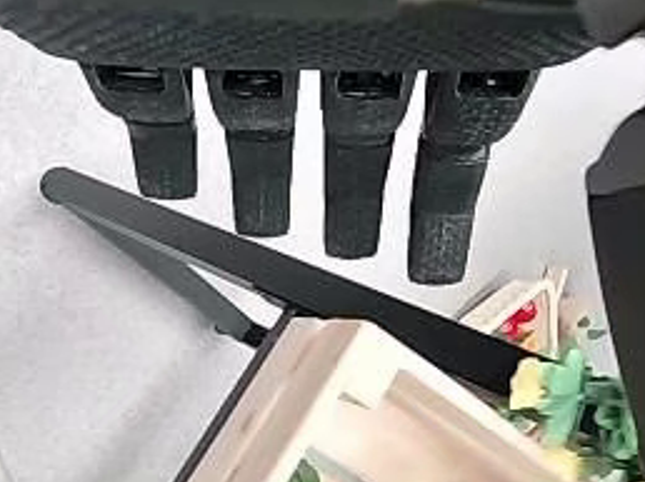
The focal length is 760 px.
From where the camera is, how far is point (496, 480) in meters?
0.448

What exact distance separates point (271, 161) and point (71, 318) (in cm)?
62.0

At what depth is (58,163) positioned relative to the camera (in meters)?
0.664

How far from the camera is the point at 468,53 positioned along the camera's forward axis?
0.087 m

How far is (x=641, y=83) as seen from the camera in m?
1.522

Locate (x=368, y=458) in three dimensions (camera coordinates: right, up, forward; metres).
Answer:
(0.027, -0.125, 0.428)

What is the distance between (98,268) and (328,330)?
1.374ft

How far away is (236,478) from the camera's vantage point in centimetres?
34.7

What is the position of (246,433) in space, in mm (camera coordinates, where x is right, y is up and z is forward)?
(-38, -95, 367)

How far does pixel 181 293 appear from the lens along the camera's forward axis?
806mm

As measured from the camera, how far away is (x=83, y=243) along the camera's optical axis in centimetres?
70.1

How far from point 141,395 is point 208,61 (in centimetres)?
75.6

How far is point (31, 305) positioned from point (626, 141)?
67.5cm

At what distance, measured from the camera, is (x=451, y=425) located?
15.43 inches

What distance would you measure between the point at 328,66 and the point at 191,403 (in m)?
0.810

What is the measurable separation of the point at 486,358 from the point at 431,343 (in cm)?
2.9

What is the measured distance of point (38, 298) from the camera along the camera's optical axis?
681 millimetres

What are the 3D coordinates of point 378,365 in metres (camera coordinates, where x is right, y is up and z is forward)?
(0.026, -0.057, 0.342)
